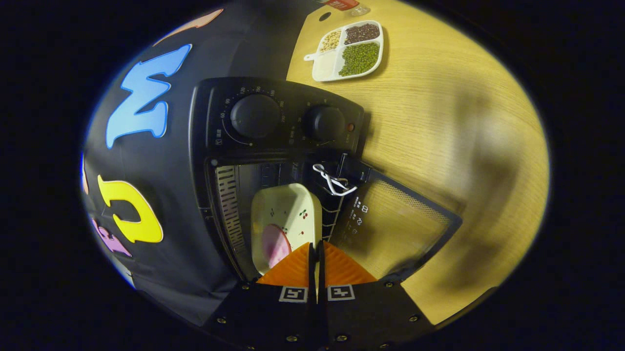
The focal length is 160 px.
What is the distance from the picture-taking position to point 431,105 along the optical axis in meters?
0.108

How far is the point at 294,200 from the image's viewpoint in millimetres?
162

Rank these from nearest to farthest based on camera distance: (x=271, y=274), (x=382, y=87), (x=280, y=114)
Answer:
(x=271, y=274), (x=280, y=114), (x=382, y=87)

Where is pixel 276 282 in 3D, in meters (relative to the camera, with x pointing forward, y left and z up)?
(0.075, 0.024, -0.073)

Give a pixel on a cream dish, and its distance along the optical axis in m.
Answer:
[288, 209], 0.167 m

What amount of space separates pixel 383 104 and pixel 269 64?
1.186 ft

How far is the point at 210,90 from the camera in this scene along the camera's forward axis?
0.245 ft

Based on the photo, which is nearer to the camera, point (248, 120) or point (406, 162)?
point (248, 120)

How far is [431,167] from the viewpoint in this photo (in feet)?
0.410

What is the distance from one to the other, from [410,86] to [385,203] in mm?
148

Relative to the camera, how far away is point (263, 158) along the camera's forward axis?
12.4cm

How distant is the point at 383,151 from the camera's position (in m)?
0.171

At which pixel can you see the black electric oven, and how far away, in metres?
(278, 122), 0.114 metres

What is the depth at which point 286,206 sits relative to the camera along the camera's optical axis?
169 millimetres

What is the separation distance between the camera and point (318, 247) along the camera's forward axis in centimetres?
12.7

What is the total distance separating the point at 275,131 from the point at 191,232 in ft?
1.992

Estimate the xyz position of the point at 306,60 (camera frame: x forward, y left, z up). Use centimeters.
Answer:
(25.2, 1.9, 29.7)

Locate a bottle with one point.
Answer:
[342, 3]

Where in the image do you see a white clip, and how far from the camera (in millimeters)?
(332, 179), 157 millimeters

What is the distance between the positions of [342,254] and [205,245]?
0.627 meters

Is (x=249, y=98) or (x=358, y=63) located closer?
(x=249, y=98)
